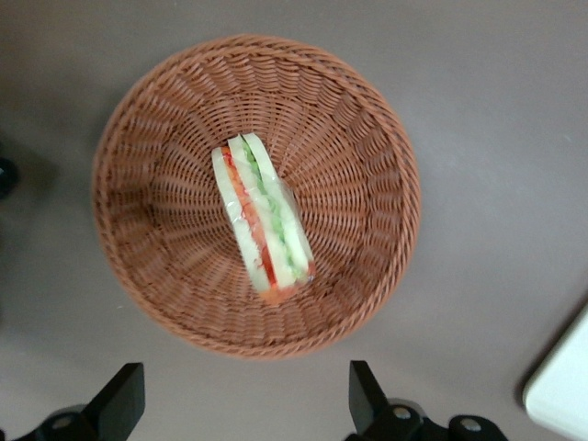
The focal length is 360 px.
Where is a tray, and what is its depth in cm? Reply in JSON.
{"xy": [561, 387], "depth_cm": 41.3}
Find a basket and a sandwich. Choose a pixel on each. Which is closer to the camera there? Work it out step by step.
Basket: at (165, 118), depth ≈ 32.3 cm
Sandwich: at (262, 221), depth ≈ 27.9 cm
Depths: 27.9 < 32.3
Closer: sandwich
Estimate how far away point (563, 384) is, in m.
0.412
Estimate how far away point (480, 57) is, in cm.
34.2
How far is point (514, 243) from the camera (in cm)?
38.1
